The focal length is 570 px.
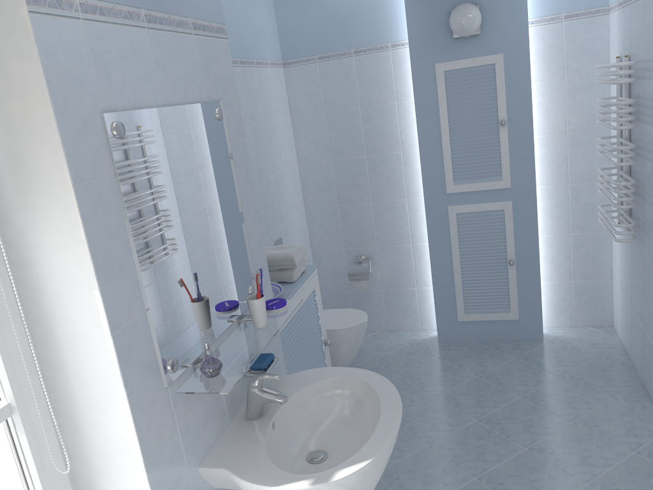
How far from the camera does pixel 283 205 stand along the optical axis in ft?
12.3

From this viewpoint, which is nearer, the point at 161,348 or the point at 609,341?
the point at 161,348

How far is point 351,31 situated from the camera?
12.3ft

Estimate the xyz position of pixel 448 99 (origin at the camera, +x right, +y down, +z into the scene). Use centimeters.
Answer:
(76, -91, 352)

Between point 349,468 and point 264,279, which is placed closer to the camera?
point 349,468

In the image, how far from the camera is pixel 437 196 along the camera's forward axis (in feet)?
12.2

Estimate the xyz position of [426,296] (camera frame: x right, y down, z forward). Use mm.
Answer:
(735, 380, 4137)

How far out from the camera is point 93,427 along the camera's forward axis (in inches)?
52.4

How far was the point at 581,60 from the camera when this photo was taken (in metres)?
3.45

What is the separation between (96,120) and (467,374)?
2.86 m

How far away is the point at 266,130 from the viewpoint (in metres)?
3.56

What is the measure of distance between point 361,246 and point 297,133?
3.09 feet

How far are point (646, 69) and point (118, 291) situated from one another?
2.58 m

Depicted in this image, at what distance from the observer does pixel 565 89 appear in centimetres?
352

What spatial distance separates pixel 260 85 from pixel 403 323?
200 centimetres

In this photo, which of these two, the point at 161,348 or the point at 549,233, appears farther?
the point at 549,233

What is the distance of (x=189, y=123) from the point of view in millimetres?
1616

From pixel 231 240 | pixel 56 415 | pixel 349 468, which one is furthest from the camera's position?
pixel 231 240

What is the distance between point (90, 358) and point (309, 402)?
845 millimetres

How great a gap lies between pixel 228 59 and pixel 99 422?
1.21 meters

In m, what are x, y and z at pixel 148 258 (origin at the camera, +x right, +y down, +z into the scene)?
(-0.44, 0.03, 1.38)

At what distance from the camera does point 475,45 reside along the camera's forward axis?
134 inches

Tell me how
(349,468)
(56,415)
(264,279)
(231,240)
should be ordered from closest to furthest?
(56,415) → (349,468) → (231,240) → (264,279)
